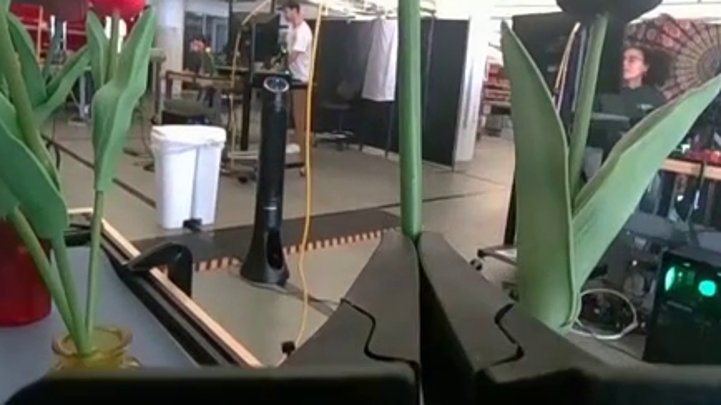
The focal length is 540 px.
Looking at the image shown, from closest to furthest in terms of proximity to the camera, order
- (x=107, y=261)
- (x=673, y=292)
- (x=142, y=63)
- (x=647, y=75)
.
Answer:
(x=142, y=63) → (x=107, y=261) → (x=673, y=292) → (x=647, y=75)

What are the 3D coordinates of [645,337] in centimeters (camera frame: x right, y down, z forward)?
(132.0, 62.4, 250.7)

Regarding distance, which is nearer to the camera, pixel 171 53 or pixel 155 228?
pixel 155 228

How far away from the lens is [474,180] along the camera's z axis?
5309 millimetres

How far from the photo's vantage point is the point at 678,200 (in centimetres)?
252.8

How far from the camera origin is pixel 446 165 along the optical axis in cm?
547.3

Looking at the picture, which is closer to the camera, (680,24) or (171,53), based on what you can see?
(680,24)

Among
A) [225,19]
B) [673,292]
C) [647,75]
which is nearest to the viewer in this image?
[673,292]

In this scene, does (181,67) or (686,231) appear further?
(181,67)

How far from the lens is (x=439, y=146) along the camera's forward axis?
540.4 cm

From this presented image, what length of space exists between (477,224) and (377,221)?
74.4cm

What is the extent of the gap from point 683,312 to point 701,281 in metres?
0.158

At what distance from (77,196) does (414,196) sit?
3.885 metres

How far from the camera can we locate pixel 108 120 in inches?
11.40

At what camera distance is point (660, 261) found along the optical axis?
235.7 centimetres

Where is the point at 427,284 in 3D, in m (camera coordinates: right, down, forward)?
(0.010, 0.013, 0.084)

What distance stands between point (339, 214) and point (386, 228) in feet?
1.300

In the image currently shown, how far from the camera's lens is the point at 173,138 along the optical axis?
324.2 centimetres

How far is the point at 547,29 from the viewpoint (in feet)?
9.272

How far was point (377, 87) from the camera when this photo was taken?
555.0 centimetres

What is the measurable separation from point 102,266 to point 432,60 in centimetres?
497.5

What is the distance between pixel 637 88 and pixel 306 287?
6.554 feet

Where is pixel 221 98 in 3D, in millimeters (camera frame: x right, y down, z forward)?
(-1297, -977, 4977)
